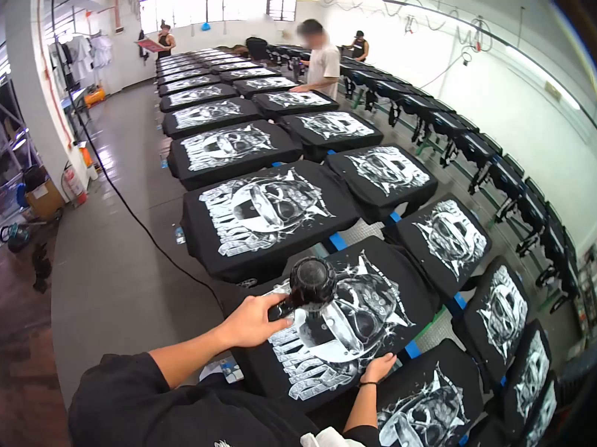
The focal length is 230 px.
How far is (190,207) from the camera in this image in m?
0.834

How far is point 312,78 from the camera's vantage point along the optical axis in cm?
180.2

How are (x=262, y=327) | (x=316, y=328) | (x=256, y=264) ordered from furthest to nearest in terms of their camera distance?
(x=256, y=264) > (x=316, y=328) > (x=262, y=327)

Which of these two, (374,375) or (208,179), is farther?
(208,179)

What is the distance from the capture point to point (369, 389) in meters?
0.459

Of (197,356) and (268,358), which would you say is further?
(268,358)

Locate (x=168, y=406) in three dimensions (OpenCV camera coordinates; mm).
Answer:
(-126, 191, 149)

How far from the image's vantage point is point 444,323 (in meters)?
1.586

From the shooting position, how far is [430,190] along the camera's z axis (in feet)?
4.031

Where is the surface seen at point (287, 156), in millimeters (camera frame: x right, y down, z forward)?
(-55, -358, 1191)

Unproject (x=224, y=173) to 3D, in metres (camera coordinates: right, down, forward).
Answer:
(-0.346, -0.237, 1.032)

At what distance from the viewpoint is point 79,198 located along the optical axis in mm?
1692

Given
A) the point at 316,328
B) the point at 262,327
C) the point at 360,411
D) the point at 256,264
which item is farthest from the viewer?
the point at 256,264

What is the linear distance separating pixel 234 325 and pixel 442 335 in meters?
1.842

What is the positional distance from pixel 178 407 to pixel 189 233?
0.677m

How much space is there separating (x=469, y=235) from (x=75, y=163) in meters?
3.407

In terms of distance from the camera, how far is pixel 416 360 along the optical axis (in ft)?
1.984

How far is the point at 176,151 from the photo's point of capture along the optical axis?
3.475 feet

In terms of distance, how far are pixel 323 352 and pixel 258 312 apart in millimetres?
337

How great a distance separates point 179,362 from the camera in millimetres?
266

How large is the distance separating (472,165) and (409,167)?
1.729 metres

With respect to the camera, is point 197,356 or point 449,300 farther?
point 449,300

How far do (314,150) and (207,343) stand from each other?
1207mm
